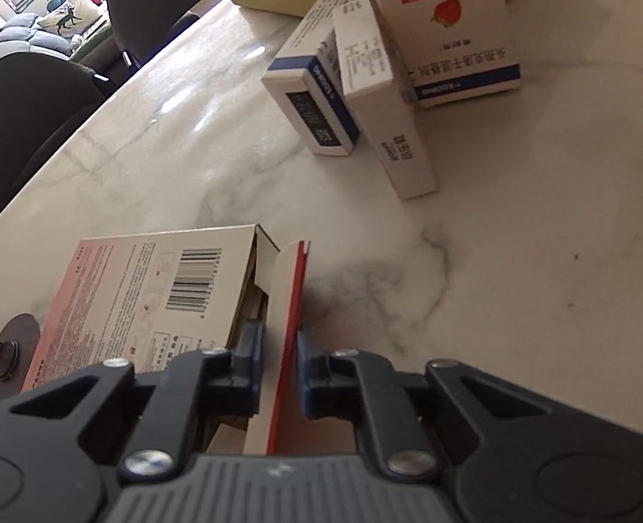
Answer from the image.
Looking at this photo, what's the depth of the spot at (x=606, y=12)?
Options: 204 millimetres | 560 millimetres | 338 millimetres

204 millimetres

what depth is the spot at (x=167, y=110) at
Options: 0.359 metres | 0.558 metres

0.359 metres

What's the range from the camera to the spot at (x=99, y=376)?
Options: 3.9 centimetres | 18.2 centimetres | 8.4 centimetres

8.4 centimetres

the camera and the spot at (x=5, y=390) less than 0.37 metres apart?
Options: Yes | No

Yes

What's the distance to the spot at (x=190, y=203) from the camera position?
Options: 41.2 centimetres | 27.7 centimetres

27.7 centimetres

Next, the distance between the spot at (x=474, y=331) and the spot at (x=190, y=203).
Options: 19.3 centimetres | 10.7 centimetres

19.3 centimetres

